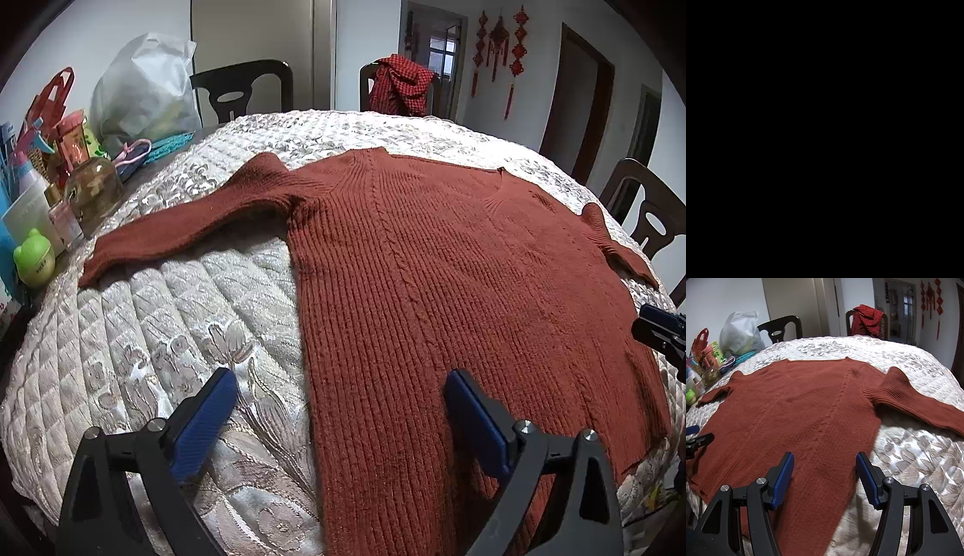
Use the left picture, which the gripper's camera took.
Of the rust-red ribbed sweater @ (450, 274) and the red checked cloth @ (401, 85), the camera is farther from the red checked cloth.
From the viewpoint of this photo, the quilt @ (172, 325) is 135 millimetres away.
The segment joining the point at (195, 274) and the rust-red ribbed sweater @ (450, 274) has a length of 171 millimetres.
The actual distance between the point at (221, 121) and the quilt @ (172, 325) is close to 814 millimetres.
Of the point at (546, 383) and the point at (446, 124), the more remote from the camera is the point at (446, 124).
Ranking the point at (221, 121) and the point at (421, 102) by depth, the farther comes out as the point at (421, 102).
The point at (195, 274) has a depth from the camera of 164 millimetres.
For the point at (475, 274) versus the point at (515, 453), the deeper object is the point at (475, 274).
